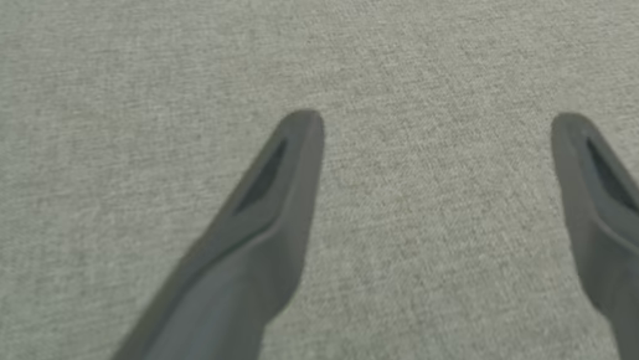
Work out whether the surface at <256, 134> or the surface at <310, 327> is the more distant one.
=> Probably the surface at <256, 134>.
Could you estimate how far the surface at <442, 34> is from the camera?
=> 21.9 centimeters.
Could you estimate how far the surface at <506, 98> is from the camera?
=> Somewhere near 19.2 centimeters.
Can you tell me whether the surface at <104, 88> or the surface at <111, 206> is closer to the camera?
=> Should be the surface at <111, 206>.
